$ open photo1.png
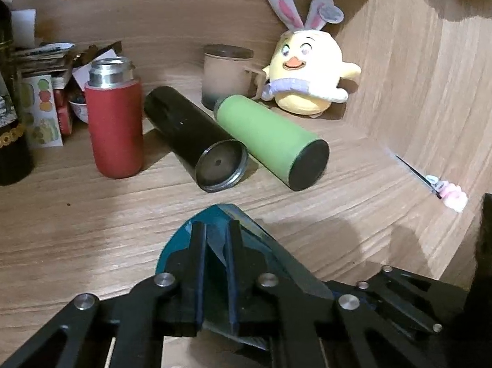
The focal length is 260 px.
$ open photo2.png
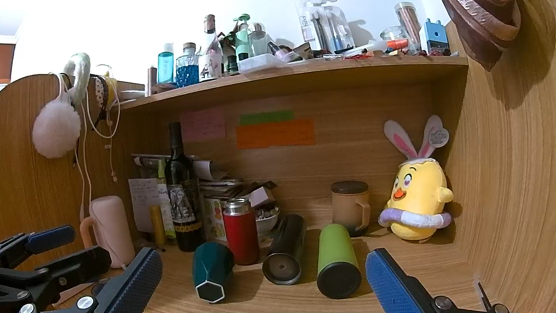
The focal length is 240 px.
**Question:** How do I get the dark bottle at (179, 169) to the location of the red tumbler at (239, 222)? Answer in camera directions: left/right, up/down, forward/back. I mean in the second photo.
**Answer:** 14.1 centimetres to the right, 10.3 centimetres down, 6.5 centimetres back

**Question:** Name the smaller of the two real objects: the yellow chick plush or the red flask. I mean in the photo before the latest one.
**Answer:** The red flask

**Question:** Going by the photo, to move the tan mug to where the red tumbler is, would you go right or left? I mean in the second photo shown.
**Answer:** Left

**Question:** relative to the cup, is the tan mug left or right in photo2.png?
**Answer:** Right

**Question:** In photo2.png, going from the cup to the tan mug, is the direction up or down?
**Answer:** Up

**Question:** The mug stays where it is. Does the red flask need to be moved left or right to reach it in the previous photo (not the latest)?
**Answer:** Right

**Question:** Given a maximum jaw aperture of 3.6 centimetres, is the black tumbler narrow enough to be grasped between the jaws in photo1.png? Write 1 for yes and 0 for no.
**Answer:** 0

